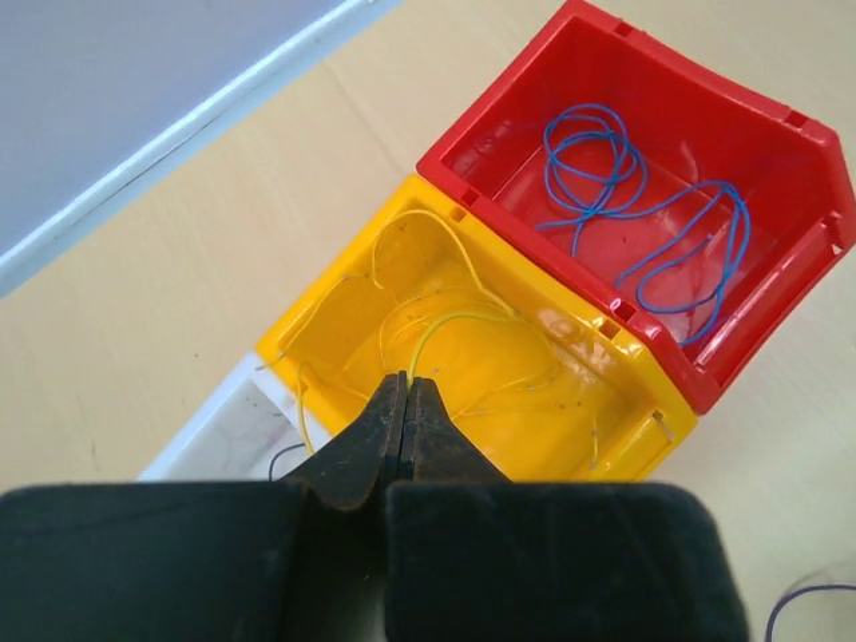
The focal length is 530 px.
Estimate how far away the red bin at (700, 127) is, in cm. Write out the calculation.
Real size ≈ 17.6 cm
Opposite edges: (517, 58), (799, 300)
Size in the image = √((799 - 517)² + (300 - 58)²) = 372 px
Distance from the camera = focal length × real size / size in the image = 530 × 17.6 / 372 = 25.1 cm
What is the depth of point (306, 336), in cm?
26.1
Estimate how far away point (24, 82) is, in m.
0.326
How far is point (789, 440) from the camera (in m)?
0.260
